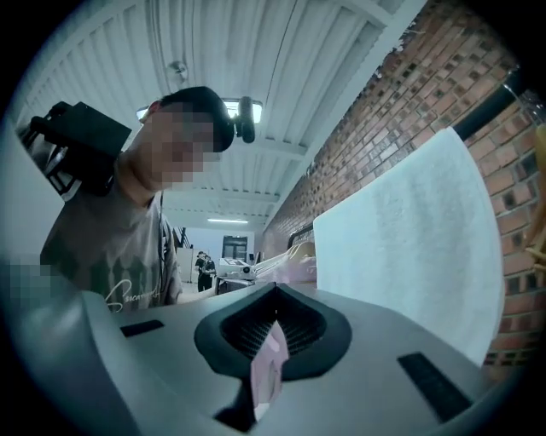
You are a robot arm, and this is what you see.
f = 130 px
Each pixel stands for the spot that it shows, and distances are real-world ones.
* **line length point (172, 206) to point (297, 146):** 3.93 m
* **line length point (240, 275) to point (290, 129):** 1.68 m
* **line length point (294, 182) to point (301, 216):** 0.58 m
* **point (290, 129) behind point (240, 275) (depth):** 1.10 m
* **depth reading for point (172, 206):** 3.37 m
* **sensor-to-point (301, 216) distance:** 1.54 m
